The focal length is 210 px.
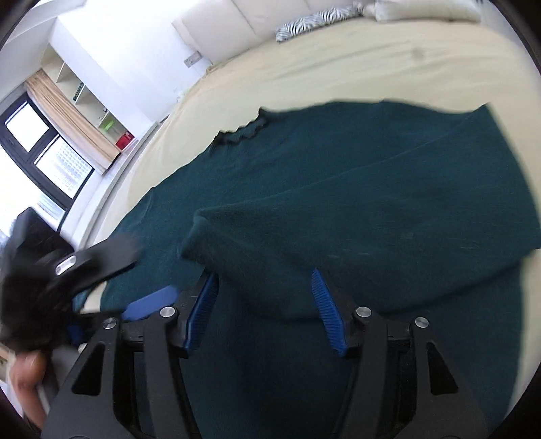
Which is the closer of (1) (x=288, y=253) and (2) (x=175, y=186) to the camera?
(1) (x=288, y=253)

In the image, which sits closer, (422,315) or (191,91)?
(422,315)

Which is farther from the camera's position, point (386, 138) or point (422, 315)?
point (386, 138)

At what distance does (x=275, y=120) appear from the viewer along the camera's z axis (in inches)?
11.97

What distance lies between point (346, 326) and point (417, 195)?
0.13 meters

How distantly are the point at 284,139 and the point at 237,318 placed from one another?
0.22 metres

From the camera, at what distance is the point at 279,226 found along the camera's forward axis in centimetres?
17.7

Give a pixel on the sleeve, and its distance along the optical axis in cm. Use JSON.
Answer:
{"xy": [304, 236], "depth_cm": 16.3}

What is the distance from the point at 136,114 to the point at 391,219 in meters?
2.20

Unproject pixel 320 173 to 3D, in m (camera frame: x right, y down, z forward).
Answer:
(0.054, -0.043, 0.198)

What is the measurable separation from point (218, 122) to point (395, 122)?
1.260 ft

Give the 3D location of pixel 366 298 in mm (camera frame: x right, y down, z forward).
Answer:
(66, 53, 117)

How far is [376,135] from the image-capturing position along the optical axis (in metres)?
0.19

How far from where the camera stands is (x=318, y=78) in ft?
1.15

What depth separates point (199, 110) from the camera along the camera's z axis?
0.65m

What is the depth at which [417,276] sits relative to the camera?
0.10m

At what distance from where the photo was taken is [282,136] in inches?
10.58

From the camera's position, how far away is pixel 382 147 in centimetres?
18.0
